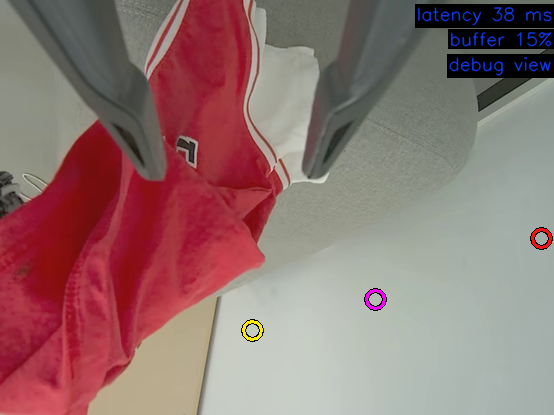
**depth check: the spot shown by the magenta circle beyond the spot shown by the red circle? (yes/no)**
Yes.

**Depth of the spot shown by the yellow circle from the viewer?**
Around 133.6 cm.

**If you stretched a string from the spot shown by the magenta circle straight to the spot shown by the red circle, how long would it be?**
Around 37.0 cm.

